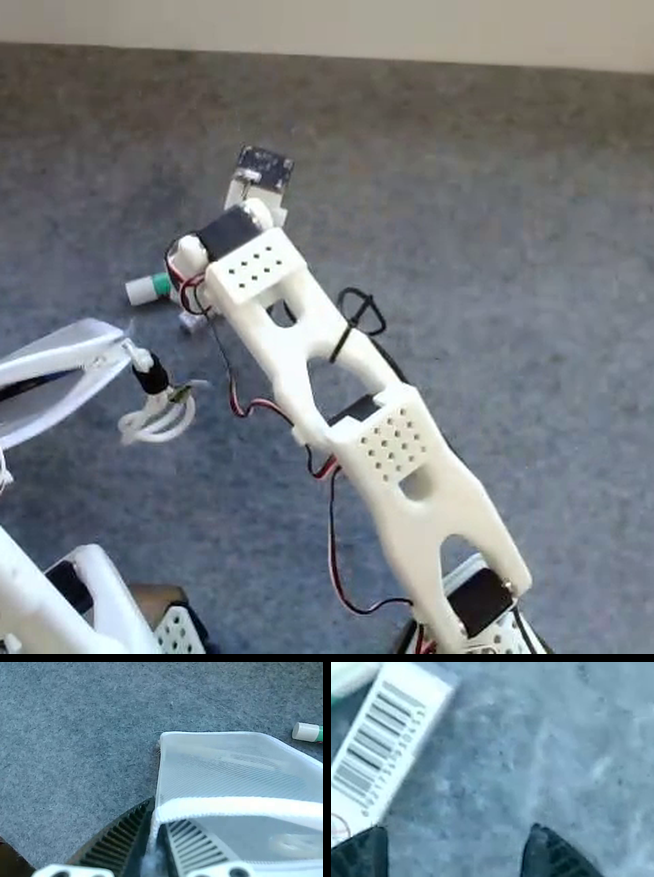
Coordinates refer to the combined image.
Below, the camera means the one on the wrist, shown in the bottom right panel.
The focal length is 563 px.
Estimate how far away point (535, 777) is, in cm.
13.4
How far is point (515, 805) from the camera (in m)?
0.136
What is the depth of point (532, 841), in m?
0.128
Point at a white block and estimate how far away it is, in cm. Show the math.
Location: (371, 756)
Opposite edges: (336, 753), (400, 786)
Size in pixels = √((400 - 336)² + (786 - 753)²) = 72 px
Physical size ≈ 1.6 cm
Depth = focal length · physical size / size in pixels = 563 · 1.6 / 72 = 12.5 cm
